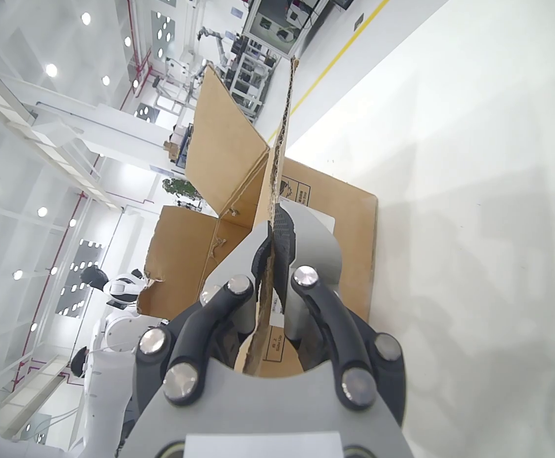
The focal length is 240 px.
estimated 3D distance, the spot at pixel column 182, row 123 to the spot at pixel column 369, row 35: 5.6 m.
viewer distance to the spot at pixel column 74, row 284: 7.1 m.
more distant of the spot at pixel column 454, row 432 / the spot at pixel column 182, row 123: The spot at pixel column 182, row 123.
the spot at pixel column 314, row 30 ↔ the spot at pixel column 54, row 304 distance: 9.7 m.
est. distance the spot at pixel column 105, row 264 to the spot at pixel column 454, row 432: 8.9 m.
